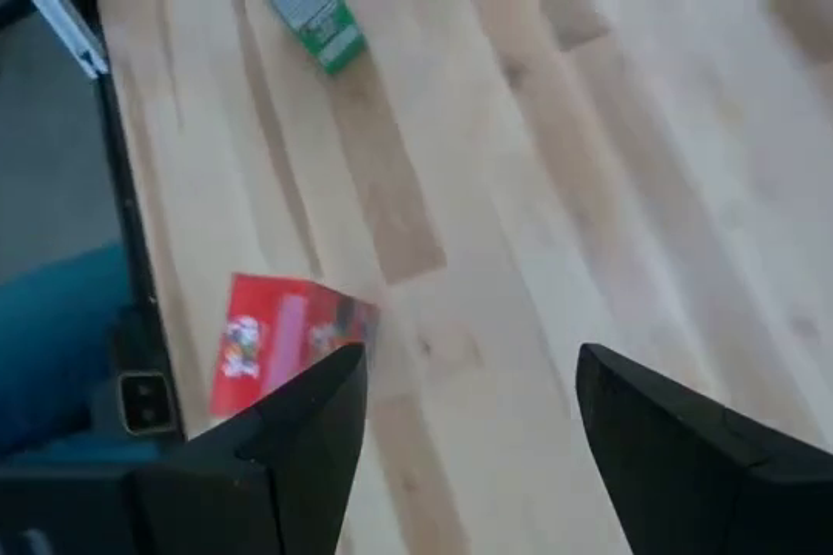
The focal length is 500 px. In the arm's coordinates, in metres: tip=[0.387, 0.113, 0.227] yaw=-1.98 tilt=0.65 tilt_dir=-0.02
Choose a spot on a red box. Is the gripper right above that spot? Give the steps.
Red box: at (284, 347)
Spot straight below the gripper: (543, 389)
Offset right in the image ≈ -0.114 m
Offset up in the image ≈ 0.017 m
Image right, in the arm's axes = (cos(yaw), sin(yaw)) = (cos(-1.98), sin(-1.98)) = (-0.398, -0.917)
Image up, in the arm's axes = (-sin(yaw), cos(yaw)) = (0.917, -0.398)
Move = offset right · image right + offset up · image up = -0.114 · (-0.398, -0.917) + 0.017 · (0.917, -0.398) = (0.061, 0.098) m
Goal = tip + move = (0.387, 0.113) + (0.061, 0.098) = (0.448, 0.211) m
Distance to move = √(0.061² + 0.098²) = 0.115 m
Lined up (within 0.02 m)? 0.115 ≥ 0.02, so no
